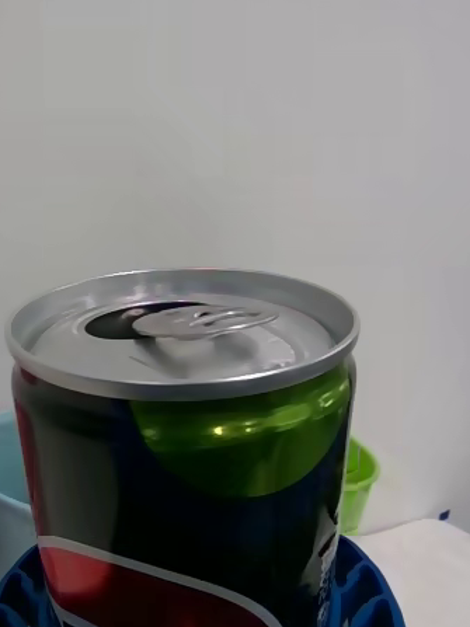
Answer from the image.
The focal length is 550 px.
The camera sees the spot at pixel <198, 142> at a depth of 17.5 in.
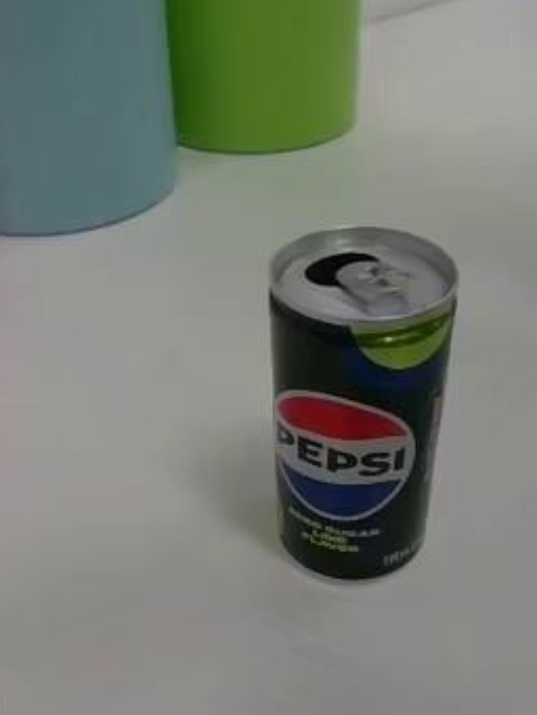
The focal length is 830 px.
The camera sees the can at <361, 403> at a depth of 8.9 in.
